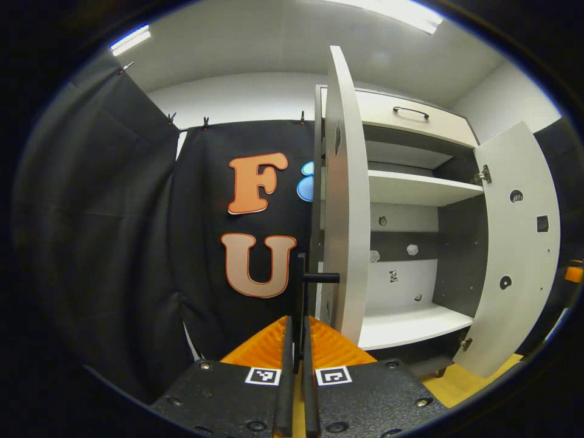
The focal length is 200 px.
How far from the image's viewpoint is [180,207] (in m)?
0.775

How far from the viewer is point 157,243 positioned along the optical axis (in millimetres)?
661

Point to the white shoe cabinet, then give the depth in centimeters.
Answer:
[417,188], 44.5 centimeters

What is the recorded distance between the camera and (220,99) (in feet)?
4.621

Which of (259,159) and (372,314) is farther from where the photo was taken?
(259,159)

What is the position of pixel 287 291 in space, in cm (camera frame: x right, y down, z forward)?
(-2.2, 35.8, 79.2)

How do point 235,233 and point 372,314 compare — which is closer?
point 372,314

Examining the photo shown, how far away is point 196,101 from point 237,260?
1791 millimetres

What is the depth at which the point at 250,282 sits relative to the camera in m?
0.800

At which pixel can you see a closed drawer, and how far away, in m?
(410, 118), 0.407 m

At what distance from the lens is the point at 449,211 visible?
22.68 inches

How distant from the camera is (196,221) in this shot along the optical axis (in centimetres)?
81.3

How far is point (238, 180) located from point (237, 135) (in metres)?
0.296

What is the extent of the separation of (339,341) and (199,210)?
34.52 inches

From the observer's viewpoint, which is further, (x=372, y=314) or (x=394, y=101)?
(x=372, y=314)

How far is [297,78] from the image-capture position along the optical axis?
143.6 cm

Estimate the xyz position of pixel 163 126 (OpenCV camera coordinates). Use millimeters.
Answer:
(-622, -501, 684)

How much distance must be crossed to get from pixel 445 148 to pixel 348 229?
0.611 m

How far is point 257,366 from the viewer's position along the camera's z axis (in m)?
0.066
